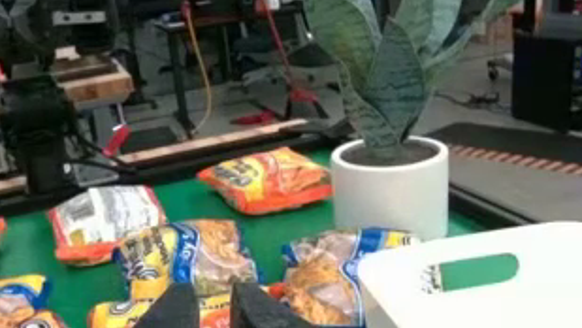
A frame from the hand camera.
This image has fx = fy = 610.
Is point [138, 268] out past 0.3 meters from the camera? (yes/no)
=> Yes
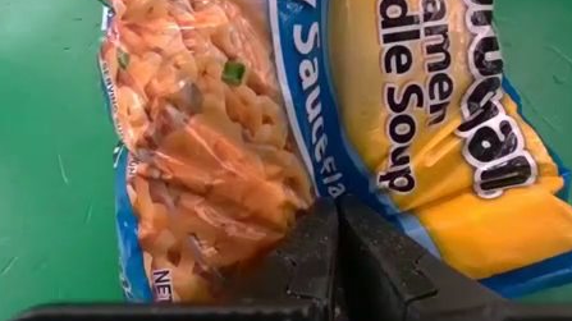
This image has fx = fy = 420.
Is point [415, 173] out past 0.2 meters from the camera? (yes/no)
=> No
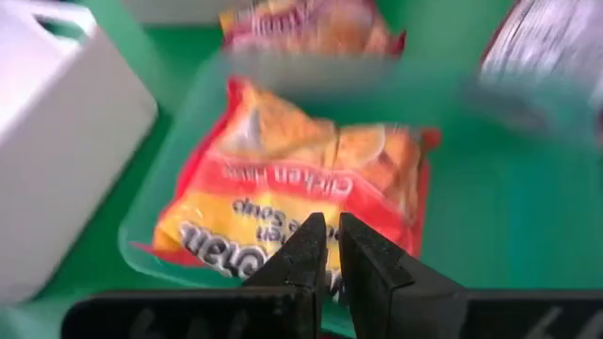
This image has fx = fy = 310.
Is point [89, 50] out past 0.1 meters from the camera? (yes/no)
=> Yes
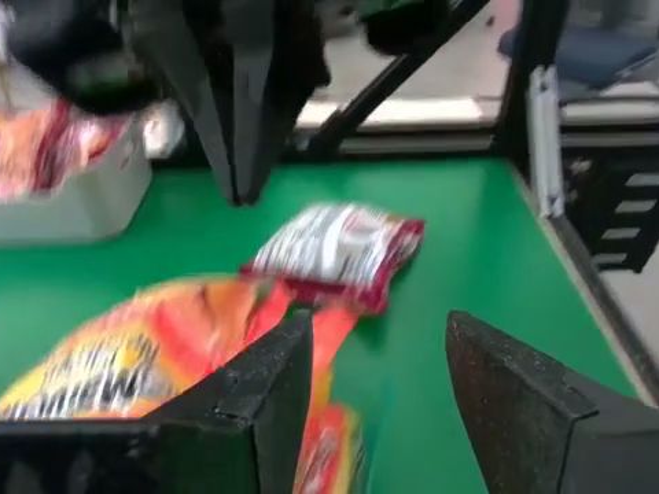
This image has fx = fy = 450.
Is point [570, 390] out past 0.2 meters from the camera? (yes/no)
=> No
